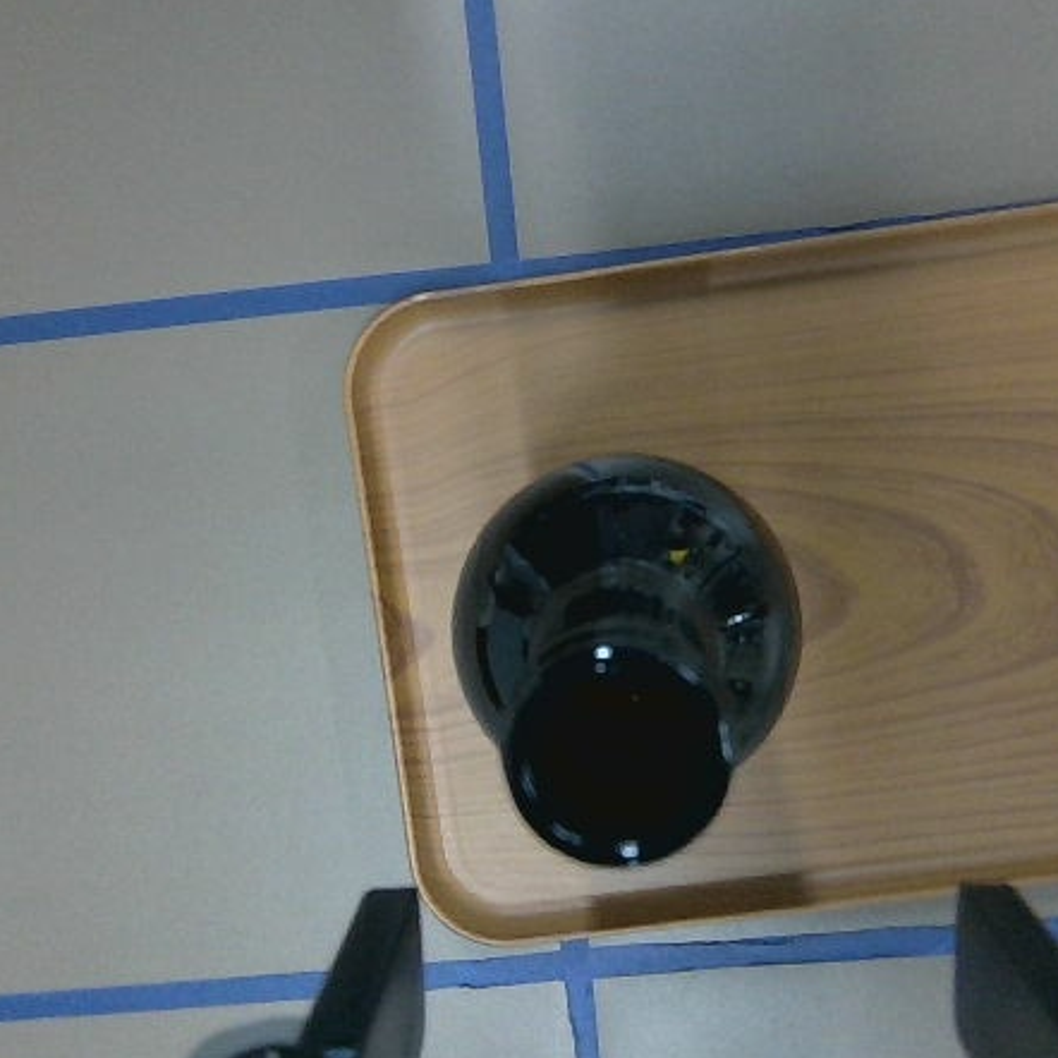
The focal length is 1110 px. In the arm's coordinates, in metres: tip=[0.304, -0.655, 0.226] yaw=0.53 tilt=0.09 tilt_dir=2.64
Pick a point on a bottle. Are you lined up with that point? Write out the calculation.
Bottle: at (625, 606)
Where the gripper would land: (664, 679)
Error right in the image ≈ -0.008 m
Error up in the image ≈ 0.043 m
Image right, in the arm's axes = (cos(yaw), sin(yaw)) = (cos(0.53), sin(0.53)) = (0.863, 0.506)
Image up, in the arm's axes = (-sin(yaw), cos(yaw)) = (-0.506, 0.863)
Move = error right * image right + error up * image up = -0.008 * (0.863, 0.506) + 0.043 * (-0.506, 0.863) = (-0.029, 0.033) m
New position = tip + move = (0.304, -0.655) + (-0.029, 0.033) = (0.275, -0.622) m
Length of the move = sqrt((-0.029)^2 + 0.033^2) = 0.044 m
Lined up (within 0.02 m)? 0.044 >= 0.02, so no
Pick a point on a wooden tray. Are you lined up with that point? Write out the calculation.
Wooden tray: at (1004, 427)
Where the gripper would land: (664, 679)
Error right in the image ≈ 0.115 m
Error up in the image ≈ 0.084 m
Image right, in the arm's axes = (cos(yaw), sin(yaw)) = (cos(0.53), sin(0.53)) = (0.863, 0.506)
Image up, in the arm's axes = (-sin(yaw), cos(yaw)) = (-0.506, 0.863)
Move = error right * image right + error up * image up = 0.115 * (0.863, 0.506) + 0.084 * (-0.506, 0.863) = (0.057, 0.131) m
New position = tip + move = (0.304, -0.655) + (0.057, 0.131) = (0.361, -0.524) m
Length of the move = sqrt(0.057^2 + 0.131^2) = 0.143 m
Lined up (within 0.02 m)? 0.143 >= 0.02, so no
